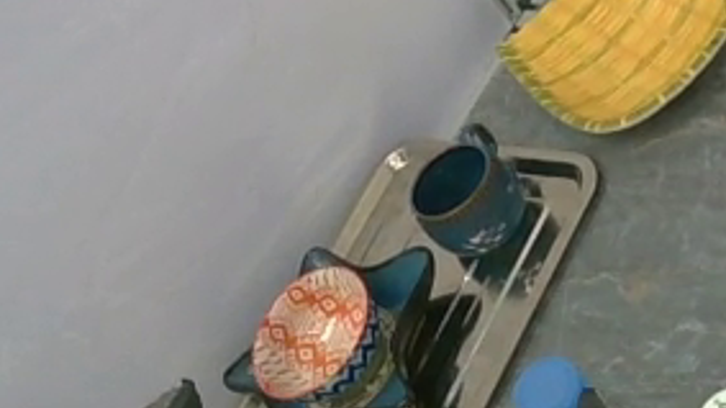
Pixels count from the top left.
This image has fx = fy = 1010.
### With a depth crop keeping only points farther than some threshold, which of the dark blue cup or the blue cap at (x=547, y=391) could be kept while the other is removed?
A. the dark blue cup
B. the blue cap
A

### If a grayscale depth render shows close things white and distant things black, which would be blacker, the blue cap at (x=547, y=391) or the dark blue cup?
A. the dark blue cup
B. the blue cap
A

